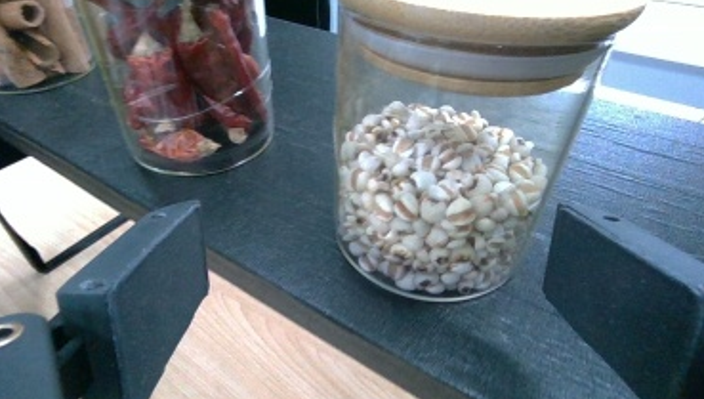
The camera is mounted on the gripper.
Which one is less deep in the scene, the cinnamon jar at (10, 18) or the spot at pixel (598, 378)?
The spot at pixel (598, 378)

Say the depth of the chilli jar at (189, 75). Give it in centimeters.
15.1 centimeters

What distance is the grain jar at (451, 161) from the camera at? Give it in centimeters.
10.3 centimeters

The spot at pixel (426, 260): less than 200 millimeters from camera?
Yes

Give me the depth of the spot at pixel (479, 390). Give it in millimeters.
107 millimeters

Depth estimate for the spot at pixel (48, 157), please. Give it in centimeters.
18.6 centimeters

